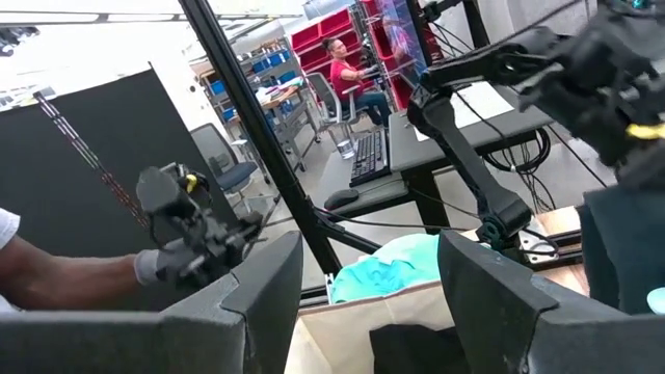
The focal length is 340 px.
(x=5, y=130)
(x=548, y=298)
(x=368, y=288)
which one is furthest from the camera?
(x=5, y=130)

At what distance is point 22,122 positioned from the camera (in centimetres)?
190.3

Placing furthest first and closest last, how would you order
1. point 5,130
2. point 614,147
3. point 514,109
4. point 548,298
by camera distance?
point 5,130
point 514,109
point 614,147
point 548,298

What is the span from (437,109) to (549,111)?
23.7cm

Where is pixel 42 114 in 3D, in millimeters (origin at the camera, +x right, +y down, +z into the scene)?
(-1773, -449, 2002)

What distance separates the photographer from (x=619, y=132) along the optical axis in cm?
37.2

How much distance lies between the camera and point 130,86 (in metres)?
2.592

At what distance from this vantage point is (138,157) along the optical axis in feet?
8.073

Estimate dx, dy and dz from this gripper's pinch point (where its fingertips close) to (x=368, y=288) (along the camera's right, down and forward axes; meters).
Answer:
(0.049, 0.167, 0.522)

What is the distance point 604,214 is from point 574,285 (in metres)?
0.288

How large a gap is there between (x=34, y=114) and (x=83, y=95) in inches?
14.30

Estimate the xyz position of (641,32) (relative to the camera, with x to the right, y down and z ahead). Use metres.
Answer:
(0.294, -0.151, 0.322)

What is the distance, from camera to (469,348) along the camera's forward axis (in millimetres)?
85

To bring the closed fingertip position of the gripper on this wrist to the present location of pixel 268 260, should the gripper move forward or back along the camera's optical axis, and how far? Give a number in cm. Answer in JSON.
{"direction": "back", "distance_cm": 2.8}

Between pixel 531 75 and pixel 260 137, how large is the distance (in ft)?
1.391

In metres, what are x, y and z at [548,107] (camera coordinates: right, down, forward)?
(0.264, -0.102, 0.417)

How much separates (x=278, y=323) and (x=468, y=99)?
51.37 inches

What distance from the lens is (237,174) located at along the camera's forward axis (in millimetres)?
3604

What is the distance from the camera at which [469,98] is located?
4.077 ft

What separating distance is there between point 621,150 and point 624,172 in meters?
0.029

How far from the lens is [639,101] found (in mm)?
363

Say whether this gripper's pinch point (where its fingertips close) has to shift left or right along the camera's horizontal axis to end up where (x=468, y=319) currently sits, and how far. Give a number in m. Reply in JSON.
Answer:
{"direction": "right", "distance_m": 0.023}

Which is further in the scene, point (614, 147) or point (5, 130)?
point (5, 130)

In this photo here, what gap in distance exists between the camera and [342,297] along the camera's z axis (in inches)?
25.13

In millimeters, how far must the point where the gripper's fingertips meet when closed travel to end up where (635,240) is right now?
400

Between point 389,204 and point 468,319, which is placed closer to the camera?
point 468,319

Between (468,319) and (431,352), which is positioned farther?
(431,352)
